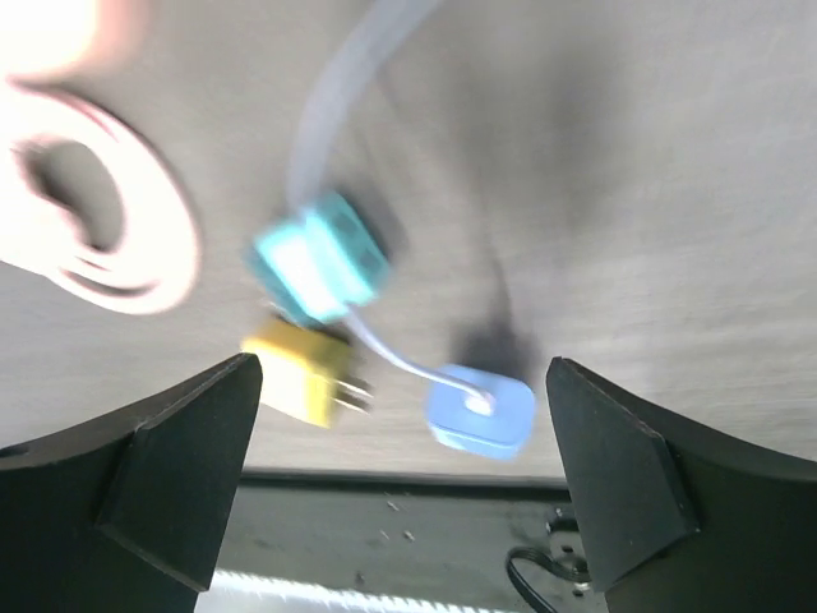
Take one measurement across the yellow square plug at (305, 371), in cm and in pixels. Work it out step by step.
Actual size ≈ 4.4 cm
Opposite edges: (290, 414), (320, 333)
Size in pixels = sqrt((320 - 290)^2 + (414 - 333)^2) = 86 px
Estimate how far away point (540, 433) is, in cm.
24.3
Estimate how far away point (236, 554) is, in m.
0.40
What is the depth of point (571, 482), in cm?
12.6
